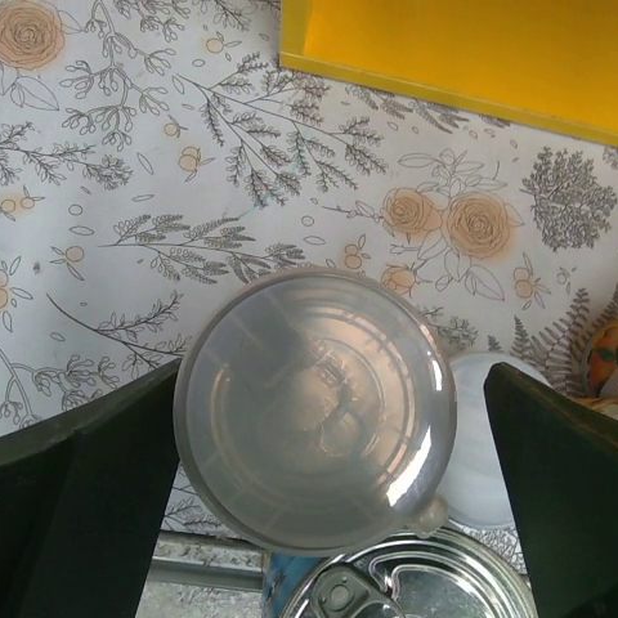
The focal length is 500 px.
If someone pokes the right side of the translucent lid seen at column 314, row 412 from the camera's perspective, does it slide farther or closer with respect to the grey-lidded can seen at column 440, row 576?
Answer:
farther
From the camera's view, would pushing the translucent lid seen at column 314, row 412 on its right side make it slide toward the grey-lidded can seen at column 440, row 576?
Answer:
no
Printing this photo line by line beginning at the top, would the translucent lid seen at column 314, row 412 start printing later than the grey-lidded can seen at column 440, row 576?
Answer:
no
